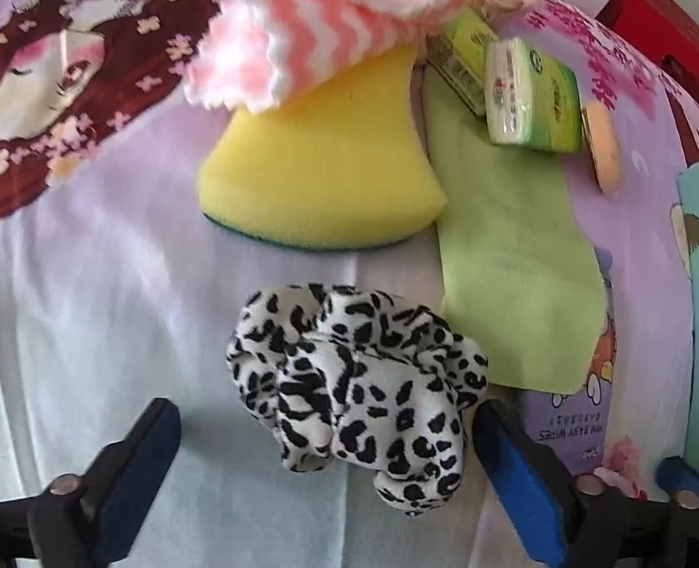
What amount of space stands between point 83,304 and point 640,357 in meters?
0.25

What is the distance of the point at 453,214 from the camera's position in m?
0.14

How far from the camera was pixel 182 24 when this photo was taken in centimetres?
16.2

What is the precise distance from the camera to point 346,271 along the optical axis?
14.0 centimetres

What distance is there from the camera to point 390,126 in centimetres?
12.6

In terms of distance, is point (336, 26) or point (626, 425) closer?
point (336, 26)

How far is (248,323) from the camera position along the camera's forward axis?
0.11m

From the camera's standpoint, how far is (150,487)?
8.0 centimetres

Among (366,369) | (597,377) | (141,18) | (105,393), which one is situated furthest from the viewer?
(141,18)

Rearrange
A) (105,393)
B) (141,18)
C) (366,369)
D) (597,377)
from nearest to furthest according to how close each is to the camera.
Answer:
(366,369), (105,393), (597,377), (141,18)

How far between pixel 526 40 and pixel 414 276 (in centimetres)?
21.3

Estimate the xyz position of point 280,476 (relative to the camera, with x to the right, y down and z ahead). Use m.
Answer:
(-0.022, 0.062, 0.115)

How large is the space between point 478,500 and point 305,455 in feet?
0.25

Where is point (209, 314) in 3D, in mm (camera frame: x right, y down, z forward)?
(-46, 10, 125)

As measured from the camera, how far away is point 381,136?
12.3cm

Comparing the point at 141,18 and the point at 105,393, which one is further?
the point at 141,18

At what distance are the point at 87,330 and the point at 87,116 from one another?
9.8 centimetres

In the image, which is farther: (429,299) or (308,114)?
(429,299)

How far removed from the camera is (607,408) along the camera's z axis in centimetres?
13.1

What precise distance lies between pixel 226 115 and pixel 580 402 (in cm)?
18.2

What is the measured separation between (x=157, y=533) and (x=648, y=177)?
332mm

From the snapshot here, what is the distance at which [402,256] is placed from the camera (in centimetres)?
14.6

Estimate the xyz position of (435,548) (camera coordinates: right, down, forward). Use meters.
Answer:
(0.033, 0.095, 0.117)
